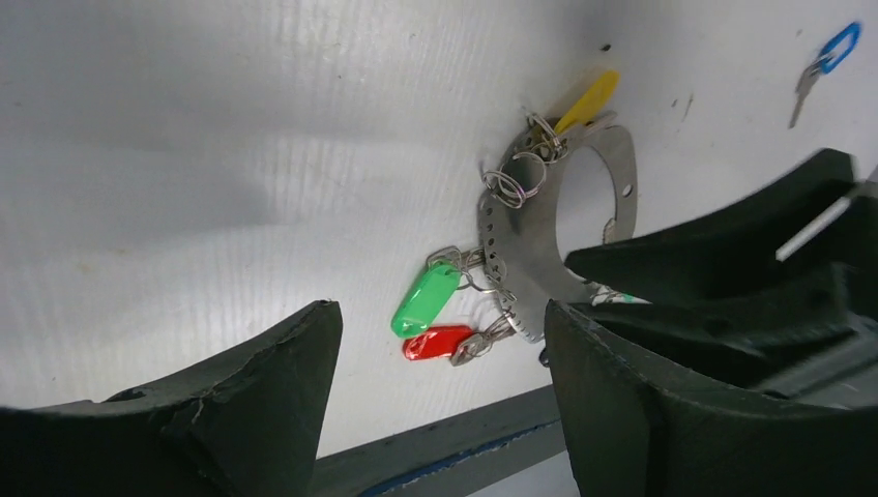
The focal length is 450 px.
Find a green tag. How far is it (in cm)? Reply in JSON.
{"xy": [425, 300], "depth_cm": 23.3}
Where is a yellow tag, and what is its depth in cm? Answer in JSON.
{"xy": [586, 108], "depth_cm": 22.7}
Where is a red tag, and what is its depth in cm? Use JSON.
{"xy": [434, 344], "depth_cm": 26.0}
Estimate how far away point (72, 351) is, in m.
0.154
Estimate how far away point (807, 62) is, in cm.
35.1
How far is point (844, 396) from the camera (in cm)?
16.1
